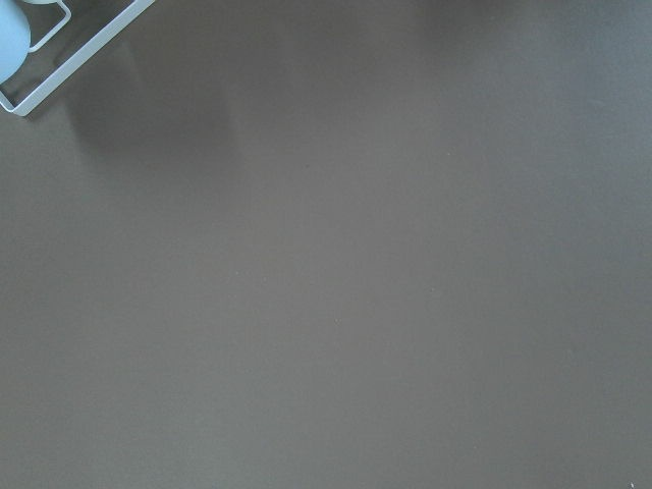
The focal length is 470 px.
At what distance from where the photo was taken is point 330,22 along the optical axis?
0.359m

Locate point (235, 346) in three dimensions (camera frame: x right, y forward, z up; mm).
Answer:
(-70, 367, -77)

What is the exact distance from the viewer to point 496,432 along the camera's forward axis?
0.362 m

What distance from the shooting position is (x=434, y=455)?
1.195ft

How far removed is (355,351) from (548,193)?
189mm

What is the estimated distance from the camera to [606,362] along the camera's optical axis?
359mm

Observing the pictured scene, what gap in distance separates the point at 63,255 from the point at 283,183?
0.181 m

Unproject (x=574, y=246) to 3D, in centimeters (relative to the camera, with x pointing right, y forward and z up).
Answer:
(18.7, 35.7, 0.1)

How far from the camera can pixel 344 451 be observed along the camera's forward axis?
14.42 inches

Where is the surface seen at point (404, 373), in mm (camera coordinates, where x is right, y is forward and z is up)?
(60, 363, -97)

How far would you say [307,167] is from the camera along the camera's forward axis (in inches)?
14.26

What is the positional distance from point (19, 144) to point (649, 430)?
533mm

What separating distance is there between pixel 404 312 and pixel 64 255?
26.8 centimetres

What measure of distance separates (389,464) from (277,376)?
11.0 cm

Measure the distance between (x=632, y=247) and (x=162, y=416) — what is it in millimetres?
382

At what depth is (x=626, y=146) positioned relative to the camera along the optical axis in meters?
0.354

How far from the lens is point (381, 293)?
0.363m

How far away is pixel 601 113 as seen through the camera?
354mm
